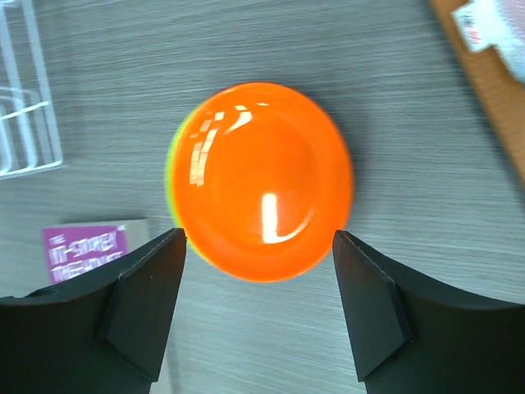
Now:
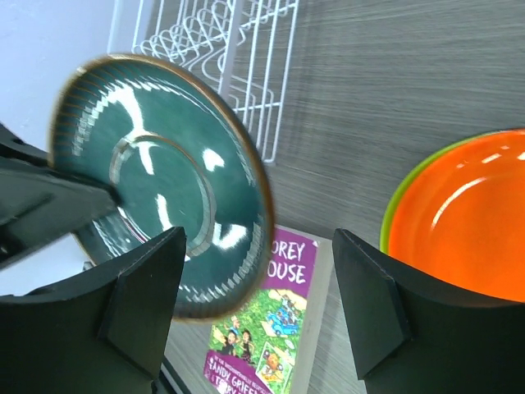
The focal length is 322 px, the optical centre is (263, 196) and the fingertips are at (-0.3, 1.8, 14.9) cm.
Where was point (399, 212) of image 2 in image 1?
[175, 174]
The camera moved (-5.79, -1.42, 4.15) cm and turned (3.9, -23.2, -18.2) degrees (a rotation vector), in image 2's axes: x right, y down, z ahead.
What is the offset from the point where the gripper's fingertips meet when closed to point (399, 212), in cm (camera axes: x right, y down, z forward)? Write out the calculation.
In image 1: (175, 174)
Lens distortion: small
With the camera's turn undone = (175, 174) rotated by (-3.9, 23.2, 18.2) degrees = (313, 191)
Parallax in x = 313 - 399 = -86 px
Pixels from centre = 313 - 263 = 50 px
Depth = (focal length × move right - pixels from centre × move ahead) / parallax = (322 × (-5.79) - 50 × 4.15) / (-86) = (-1864.38 - 207.5) / (-86) = -2071.88 / (-86) = 24.1 cm
Right of the camera = (x - centre x) × depth / focal length = (399 - 263) × 24.1 / 322 = 10.2 cm
Down from the camera = (y - centre y) × depth / focal length = (212 - 196) × 24.1 / 322 = 1.2 cm
Offset = (right, down, depth) - fingertips = (10.2, 1.2, 24.1) - (-0.3, 1.8, 14.9) = (10.5, -0.6, 9.2) cm
Between the fingers? no
